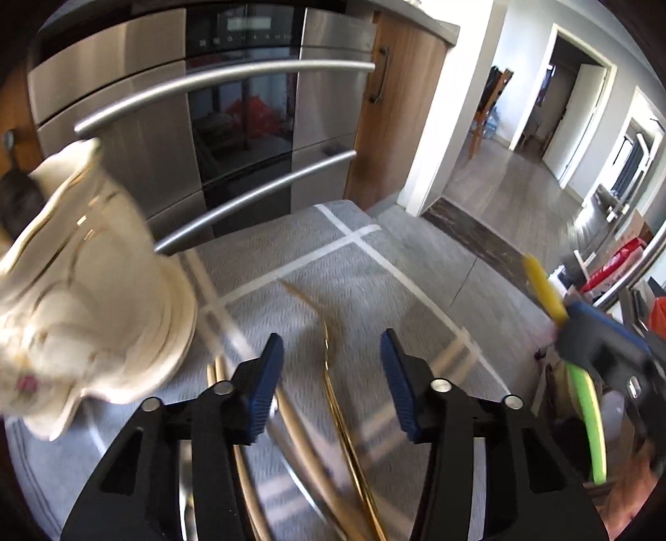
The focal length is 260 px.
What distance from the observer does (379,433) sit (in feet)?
0.393

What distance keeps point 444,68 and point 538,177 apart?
2347 millimetres

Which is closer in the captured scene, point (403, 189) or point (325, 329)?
point (325, 329)

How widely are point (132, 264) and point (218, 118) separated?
12.50 inches

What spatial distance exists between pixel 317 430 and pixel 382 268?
0.121m

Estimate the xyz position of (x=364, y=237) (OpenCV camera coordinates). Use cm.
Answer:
(2.6, -3.1, 20.7)

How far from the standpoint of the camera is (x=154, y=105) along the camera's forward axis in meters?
0.201

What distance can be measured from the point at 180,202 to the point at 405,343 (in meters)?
0.364

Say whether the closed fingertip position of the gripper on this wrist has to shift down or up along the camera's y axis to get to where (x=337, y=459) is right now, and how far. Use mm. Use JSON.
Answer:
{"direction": "down", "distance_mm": 62}

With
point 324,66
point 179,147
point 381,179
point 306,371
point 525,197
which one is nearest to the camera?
point 306,371

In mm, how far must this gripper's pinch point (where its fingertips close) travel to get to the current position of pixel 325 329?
24

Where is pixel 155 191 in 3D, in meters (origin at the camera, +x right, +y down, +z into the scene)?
(-0.250, -0.117, 0.283)

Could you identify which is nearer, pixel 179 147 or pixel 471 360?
pixel 471 360

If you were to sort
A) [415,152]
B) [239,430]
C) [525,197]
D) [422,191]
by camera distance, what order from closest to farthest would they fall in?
[239,430]
[415,152]
[422,191]
[525,197]

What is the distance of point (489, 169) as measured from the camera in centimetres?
167.1

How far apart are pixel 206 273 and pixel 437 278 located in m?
0.853

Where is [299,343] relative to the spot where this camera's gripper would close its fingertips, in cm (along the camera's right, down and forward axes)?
(-2.0, 0.6, 1.7)

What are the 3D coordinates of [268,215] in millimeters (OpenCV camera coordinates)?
(-136, -126, 520)

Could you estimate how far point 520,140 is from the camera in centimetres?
250.3

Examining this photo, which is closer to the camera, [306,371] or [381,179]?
[306,371]

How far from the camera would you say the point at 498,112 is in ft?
7.220

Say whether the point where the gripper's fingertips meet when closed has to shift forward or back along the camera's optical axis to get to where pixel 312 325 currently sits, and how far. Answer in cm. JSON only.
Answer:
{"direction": "forward", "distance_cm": 2.5}

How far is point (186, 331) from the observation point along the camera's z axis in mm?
118

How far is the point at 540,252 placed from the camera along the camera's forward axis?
3.658ft

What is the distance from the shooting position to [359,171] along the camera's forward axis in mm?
681

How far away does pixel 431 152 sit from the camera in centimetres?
85.8

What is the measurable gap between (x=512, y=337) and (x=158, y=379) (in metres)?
1.019
